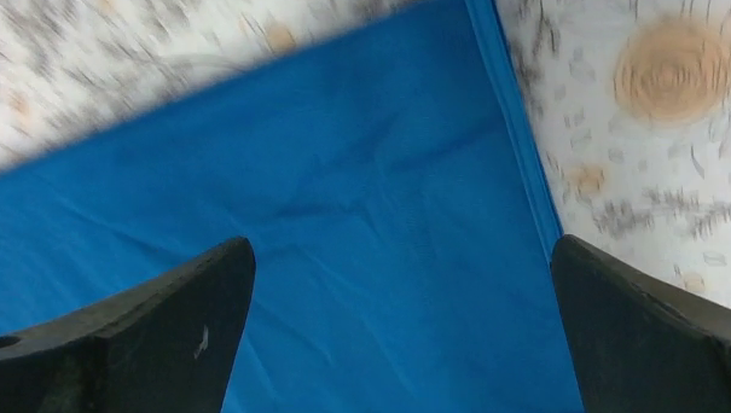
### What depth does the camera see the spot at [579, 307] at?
0.123 m or so.

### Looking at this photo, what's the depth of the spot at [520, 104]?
Maybe 0.197 m.

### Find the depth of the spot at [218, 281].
0.123 m.

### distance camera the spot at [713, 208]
The spot at [713, 208] sits about 0.196 m away.

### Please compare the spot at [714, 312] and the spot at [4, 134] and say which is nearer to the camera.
Pretty sure it's the spot at [714, 312].

